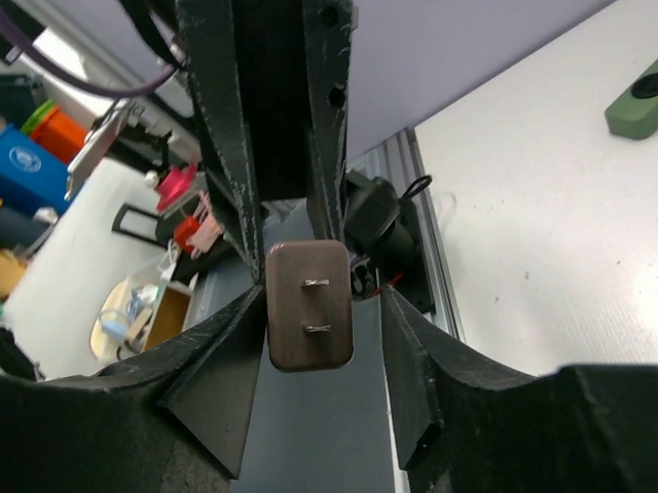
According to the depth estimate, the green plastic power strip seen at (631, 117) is 42 centimetres from the camera.
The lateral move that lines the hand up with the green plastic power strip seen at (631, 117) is 32 centimetres right.
